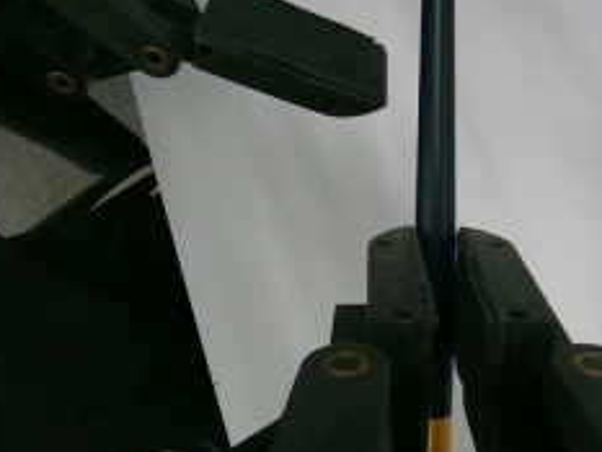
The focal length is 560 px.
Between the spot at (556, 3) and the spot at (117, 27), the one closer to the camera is the spot at (117, 27).
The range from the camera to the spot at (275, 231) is 0.237 metres.
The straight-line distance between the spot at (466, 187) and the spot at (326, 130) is 0.064 metres.
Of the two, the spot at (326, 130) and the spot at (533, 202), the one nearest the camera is the spot at (533, 202).
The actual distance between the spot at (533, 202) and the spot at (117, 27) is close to 0.149 metres.
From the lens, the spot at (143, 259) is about 0.383 metres away.
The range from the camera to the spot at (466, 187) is 0.208 metres.
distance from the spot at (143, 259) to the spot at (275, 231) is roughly 0.172 metres
